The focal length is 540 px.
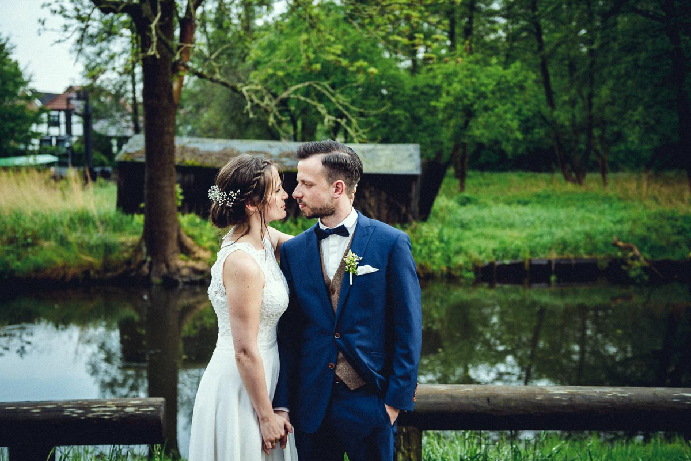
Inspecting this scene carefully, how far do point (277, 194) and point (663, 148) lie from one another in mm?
23953

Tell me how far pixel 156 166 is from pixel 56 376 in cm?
444

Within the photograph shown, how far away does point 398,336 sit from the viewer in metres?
2.32

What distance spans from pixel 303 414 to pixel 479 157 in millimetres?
36978

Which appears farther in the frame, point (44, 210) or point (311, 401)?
point (44, 210)

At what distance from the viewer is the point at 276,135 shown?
2505cm

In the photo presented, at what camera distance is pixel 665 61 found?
16.0 meters

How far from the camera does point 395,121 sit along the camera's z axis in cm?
2152

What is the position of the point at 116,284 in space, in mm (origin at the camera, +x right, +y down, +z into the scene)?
(-4413, 1041, 10289)

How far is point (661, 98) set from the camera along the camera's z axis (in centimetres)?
1705

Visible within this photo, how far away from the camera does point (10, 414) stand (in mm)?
2725

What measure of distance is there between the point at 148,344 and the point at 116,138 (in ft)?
116

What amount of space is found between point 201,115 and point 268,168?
1193 inches

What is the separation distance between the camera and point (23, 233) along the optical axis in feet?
35.5

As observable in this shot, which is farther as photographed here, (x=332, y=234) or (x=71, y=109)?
(x=71, y=109)

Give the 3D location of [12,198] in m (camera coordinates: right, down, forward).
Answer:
(-7.28, -0.71, 11.72)

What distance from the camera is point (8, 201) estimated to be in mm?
11648

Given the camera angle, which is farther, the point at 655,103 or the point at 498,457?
the point at 655,103

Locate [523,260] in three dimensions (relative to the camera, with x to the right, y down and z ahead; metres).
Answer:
(3.96, 0.67, 11.88)

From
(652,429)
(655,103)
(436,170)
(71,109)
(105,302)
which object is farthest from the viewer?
(71,109)

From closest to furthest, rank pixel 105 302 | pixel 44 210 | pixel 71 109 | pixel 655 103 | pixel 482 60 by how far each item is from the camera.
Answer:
pixel 105 302 → pixel 44 210 → pixel 655 103 → pixel 71 109 → pixel 482 60

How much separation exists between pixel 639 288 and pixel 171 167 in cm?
965

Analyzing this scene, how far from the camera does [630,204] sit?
17500mm
